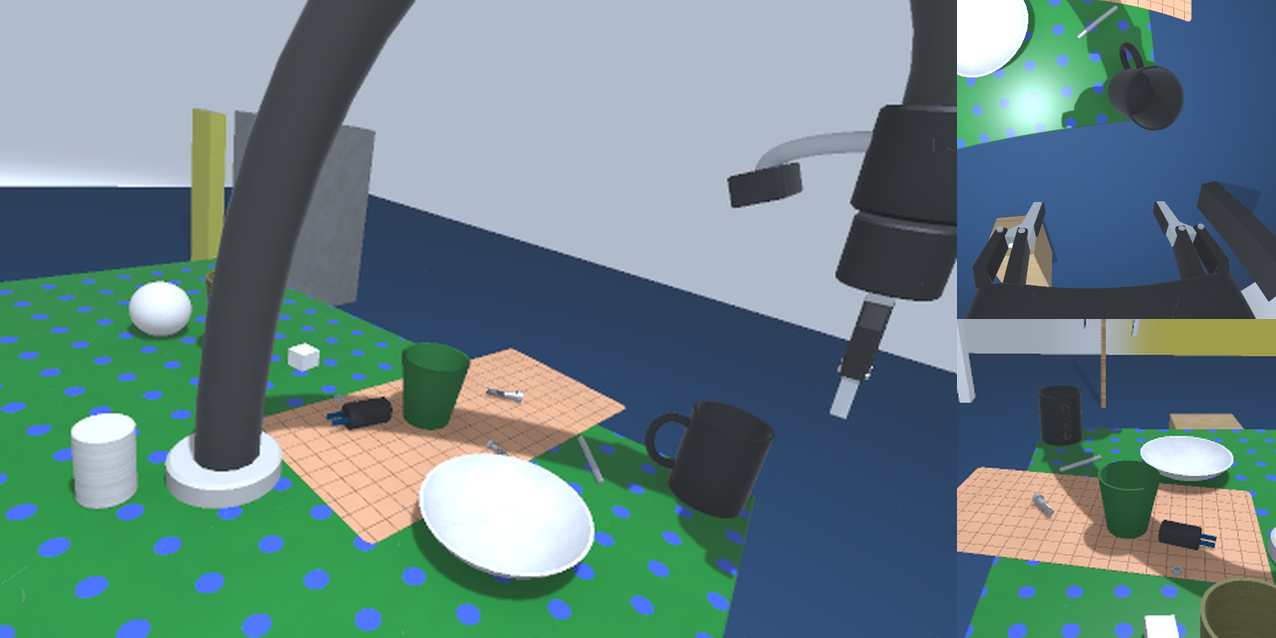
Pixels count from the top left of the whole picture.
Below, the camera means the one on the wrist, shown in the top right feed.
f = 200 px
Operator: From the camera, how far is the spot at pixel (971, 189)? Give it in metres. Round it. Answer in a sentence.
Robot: The z-distance from the camera to the spot at pixel (971, 189) is 0.99 m.
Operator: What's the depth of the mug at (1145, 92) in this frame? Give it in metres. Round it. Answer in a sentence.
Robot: Seen from the camera, the mug at (1145, 92) lies at a depth of 0.30 m.
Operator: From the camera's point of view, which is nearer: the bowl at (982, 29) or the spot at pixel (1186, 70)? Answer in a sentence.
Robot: The nearer to the camera, of the bowl at (982, 29) and the spot at pixel (1186, 70), is the bowl at (982, 29).
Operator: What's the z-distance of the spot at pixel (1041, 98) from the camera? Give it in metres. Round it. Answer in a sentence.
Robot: Along the camera's viewing axis, the spot at pixel (1041, 98) is 0.27 m out.
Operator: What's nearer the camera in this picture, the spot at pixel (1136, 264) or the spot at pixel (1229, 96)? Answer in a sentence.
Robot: Of the spot at pixel (1136, 264) and the spot at pixel (1229, 96), the lower depth value goes to the spot at pixel (1229, 96).
